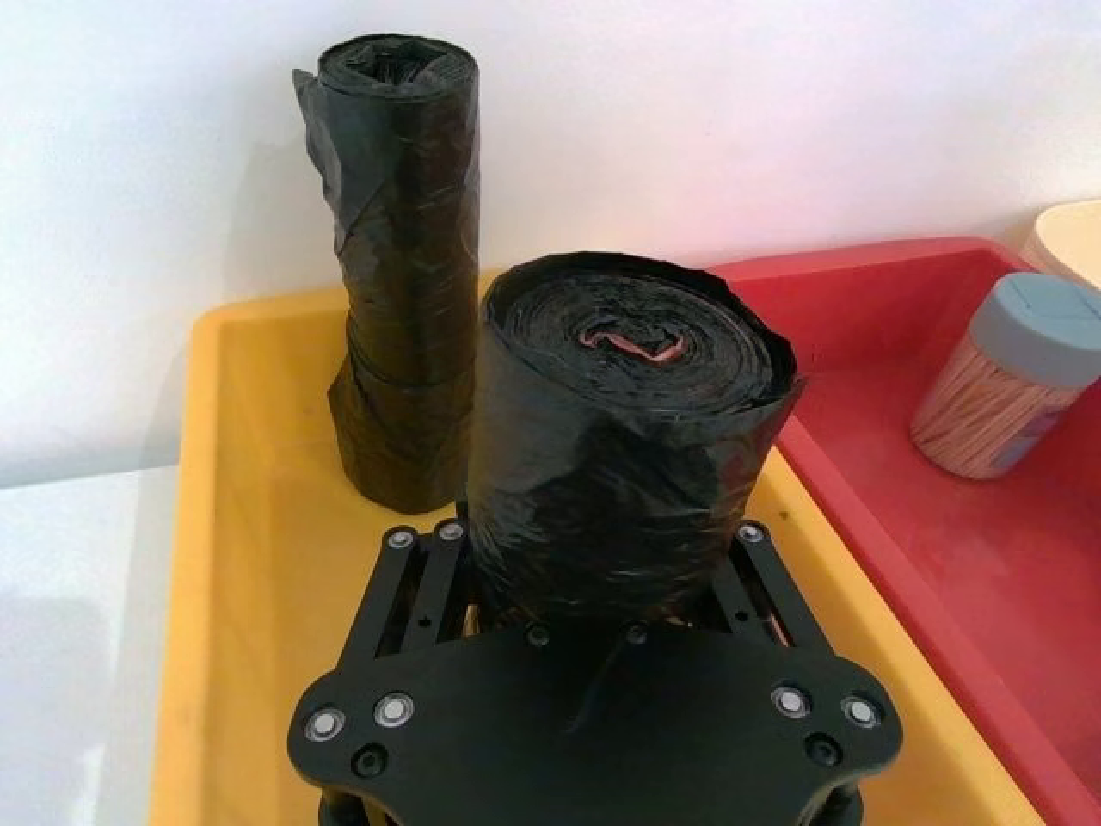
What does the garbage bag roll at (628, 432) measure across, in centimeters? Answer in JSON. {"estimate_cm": 5}
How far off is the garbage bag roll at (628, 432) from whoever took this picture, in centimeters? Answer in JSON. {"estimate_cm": 9}
